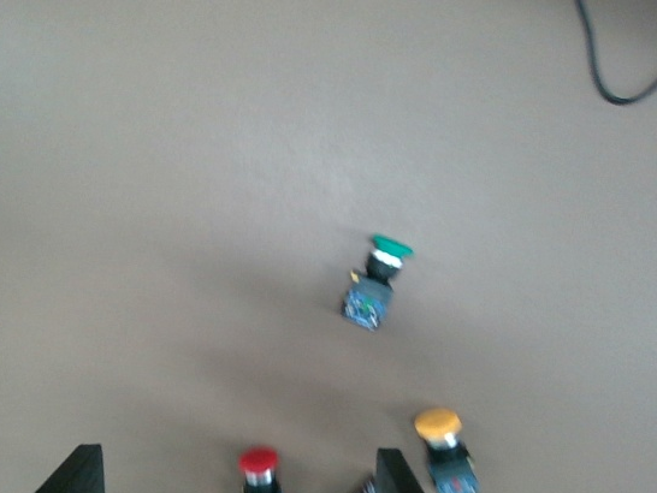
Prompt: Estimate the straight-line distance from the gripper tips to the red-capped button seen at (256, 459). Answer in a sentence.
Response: From the end effector fingertips to the red-capped button seen at (256, 459) it is 29.6 cm.

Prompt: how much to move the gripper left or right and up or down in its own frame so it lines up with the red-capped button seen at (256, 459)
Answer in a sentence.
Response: To line the gripper up with the red-capped button seen at (256, 459) in its own frame, it should move 0.4 cm to the left and 13.3 cm down.

